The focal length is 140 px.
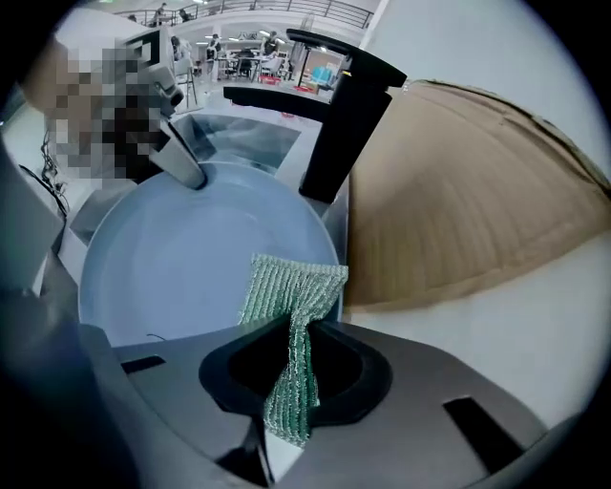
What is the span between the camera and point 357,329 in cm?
7.8

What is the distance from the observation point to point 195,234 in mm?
138

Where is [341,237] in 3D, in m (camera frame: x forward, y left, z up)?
(0.185, -0.049, 0.009)

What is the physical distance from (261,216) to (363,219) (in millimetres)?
133

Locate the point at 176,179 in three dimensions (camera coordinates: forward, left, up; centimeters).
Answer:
(12.5, 14.7, 7.5)

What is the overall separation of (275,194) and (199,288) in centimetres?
12.6

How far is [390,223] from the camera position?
0.135 m

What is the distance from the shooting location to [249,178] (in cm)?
14.7

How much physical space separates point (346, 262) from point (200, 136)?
522 mm

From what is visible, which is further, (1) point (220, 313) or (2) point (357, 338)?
(1) point (220, 313)

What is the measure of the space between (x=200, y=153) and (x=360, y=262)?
533mm

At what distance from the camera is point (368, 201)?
19.0 cm

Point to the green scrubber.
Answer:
(291, 287)

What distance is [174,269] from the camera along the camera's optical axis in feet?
0.414

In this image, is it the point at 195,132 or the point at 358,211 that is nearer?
the point at 358,211

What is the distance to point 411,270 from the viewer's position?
0.097 metres

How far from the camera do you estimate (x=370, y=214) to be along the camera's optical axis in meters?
0.175

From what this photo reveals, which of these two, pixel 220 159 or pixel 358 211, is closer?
pixel 358 211
